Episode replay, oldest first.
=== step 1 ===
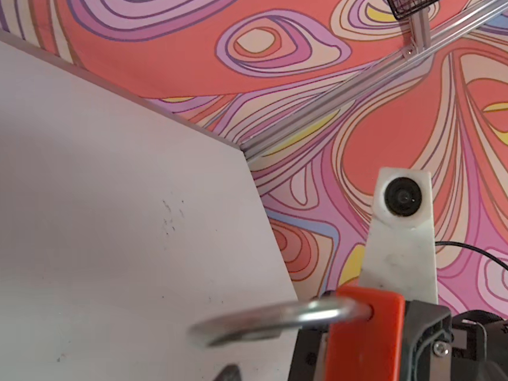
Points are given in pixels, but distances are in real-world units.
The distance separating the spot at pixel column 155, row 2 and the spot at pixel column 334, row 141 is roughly 45.9 cm.
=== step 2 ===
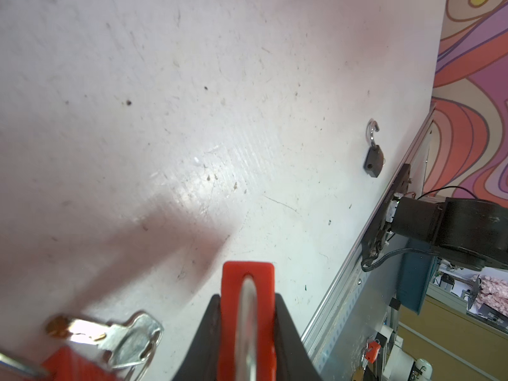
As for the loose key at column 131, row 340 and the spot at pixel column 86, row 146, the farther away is the loose key at column 131, row 340.
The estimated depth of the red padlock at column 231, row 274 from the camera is 8.6 cm.
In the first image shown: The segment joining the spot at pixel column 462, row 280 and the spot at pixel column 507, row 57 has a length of 43.6 cm.
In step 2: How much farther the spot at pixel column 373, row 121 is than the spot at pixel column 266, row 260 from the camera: 8.8 cm.
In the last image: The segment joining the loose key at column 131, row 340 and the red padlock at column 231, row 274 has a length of 6.5 cm.
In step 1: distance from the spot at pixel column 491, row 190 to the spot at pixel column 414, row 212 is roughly 59.4 cm
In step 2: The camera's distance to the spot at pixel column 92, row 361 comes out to 9.1 cm.
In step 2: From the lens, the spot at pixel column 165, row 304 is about 11.1 cm away.
